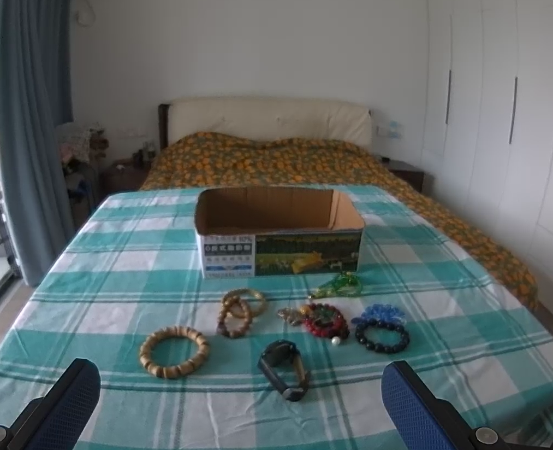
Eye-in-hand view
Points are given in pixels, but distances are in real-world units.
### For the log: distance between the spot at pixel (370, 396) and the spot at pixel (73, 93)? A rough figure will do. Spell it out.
three hundred two centimetres

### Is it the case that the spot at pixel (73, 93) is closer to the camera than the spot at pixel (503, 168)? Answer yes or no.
no

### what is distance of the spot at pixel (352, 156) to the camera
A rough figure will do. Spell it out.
two hundred fifty-six centimetres

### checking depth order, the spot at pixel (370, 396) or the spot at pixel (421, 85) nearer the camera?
the spot at pixel (370, 396)

